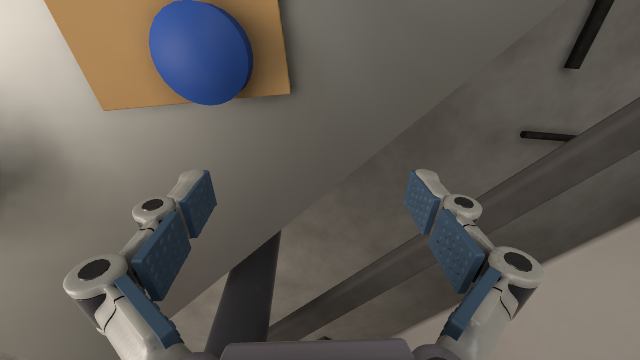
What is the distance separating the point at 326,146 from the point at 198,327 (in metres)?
2.179

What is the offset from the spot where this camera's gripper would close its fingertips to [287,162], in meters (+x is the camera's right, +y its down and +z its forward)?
(-0.042, -0.028, 0.220)

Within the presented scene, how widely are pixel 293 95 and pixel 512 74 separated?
45.24 inches

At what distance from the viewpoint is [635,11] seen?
0.936 m

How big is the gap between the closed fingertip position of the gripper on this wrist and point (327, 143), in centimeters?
21.4

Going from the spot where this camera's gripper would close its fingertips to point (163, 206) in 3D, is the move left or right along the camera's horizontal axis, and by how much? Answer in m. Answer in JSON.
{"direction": "left", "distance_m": 0.059}

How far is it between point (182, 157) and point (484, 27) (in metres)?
0.406

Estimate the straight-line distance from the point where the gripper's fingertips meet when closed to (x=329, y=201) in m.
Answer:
1.210

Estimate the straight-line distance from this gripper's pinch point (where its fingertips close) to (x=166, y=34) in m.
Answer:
0.213

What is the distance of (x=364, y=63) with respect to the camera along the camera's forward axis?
11.62 inches

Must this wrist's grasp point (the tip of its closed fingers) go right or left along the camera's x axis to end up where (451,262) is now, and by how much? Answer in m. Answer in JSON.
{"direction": "right", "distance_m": 0.056}

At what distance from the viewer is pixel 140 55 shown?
0.903 ft

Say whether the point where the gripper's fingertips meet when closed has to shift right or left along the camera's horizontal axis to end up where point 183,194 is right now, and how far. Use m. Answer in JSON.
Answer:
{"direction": "left", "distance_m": 0.055}

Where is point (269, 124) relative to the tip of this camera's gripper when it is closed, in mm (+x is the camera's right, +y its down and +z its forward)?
(-62, -76, 189)

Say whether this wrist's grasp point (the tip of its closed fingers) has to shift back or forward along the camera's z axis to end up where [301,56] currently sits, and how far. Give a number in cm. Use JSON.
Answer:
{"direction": "forward", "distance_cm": 14.9}

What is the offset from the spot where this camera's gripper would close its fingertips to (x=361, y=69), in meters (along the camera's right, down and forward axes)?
(0.054, -0.135, 0.159)

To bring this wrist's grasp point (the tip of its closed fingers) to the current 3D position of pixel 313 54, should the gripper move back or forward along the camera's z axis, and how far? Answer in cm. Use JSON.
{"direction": "forward", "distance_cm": 14.8}

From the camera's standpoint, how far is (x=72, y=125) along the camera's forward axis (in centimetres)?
32.0

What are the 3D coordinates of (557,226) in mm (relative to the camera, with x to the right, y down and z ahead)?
(1421, 278, 1504)

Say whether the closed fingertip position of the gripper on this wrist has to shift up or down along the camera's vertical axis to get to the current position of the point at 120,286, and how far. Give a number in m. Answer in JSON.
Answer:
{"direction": "down", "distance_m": 0.027}
